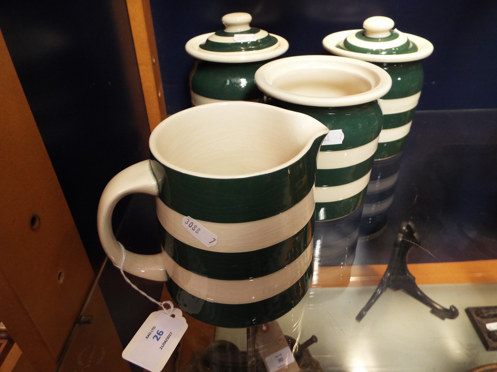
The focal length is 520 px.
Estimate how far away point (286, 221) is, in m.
0.369
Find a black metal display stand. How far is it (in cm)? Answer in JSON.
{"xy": [405, 277], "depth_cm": 47.9}
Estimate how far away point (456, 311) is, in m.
0.455
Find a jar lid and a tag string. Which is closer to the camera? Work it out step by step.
Jar lid: pixel (378, 42), depth ≈ 55.8 cm
Tag string: pixel (140, 291), depth ≈ 44.1 cm
Depths: 44.1 < 55.8
Closer: tag string
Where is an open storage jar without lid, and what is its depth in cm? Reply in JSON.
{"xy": [323, 80], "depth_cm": 53.4}
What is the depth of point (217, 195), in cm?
34.6
